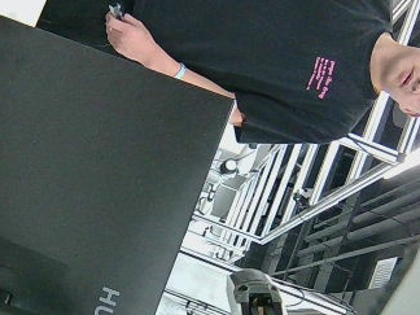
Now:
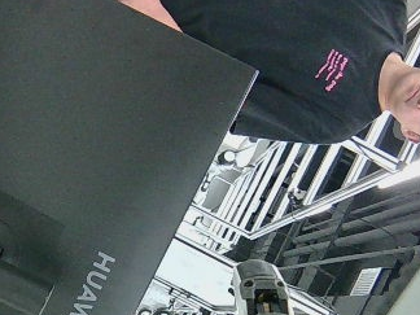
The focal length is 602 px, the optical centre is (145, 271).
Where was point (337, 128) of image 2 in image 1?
[333, 128]
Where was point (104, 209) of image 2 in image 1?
[103, 245]
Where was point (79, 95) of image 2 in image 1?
[68, 141]
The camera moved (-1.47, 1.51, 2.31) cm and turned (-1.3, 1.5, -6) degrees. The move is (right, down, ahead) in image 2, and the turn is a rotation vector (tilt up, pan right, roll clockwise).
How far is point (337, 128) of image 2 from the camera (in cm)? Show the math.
In image 1: (333, 128)
Lens distortion: small
With the camera's turn undone = (333, 128) rotated by (1.3, -1.5, 6) degrees = (331, 134)
Shift in x = 331 - 337 = -6 px, too small to triangulate
Depth ~ 159.8 cm
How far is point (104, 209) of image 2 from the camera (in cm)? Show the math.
In image 1: (103, 245)
Lens distortion: small
With the camera's turn undone = (103, 245) rotated by (1.3, -1.5, 6) degrees = (91, 226)
Shift in y = 226 - 209 = 17 px
Pixels from centre = 226 - 271 = -45 px
Depth = (focal length * move down - pixels from centre * move ahead) / shift = (602 * 1.51 - (-45) * 2.31) / 17 = (909.02 - (-103.95)) / 17 = 1012.97 / 17 = 59.6 cm
